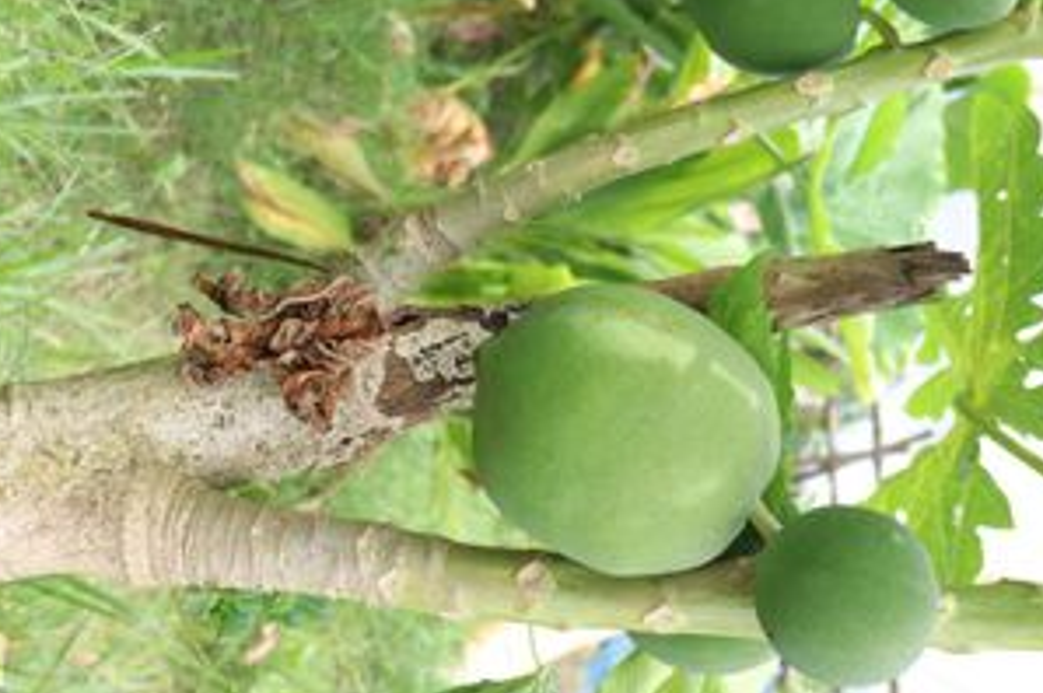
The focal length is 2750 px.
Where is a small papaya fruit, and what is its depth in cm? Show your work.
Location: (624, 428)
Edge pixels: (477, 355), (754, 498)
Apparent size = √((754 - 477)² + (498 - 355)²) = 312 px
Physical size ≈ 14.7 cm
Depth = focal length · physical size / apparent size = 2750 · 14.7 / 312 = 129.6 cm
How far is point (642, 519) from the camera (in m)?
1.295
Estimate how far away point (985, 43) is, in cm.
149.3
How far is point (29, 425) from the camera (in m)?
1.359
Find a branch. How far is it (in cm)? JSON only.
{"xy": [855, 92], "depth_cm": 149.9}
